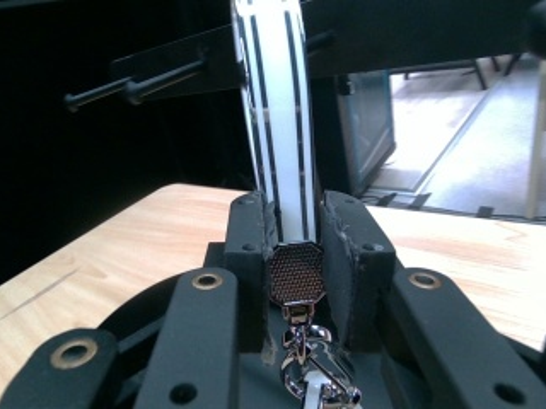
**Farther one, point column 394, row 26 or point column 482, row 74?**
point column 482, row 74

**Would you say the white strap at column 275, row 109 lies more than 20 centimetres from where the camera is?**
no

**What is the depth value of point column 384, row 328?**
7.7 centimetres

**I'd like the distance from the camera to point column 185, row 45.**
16.8 centimetres

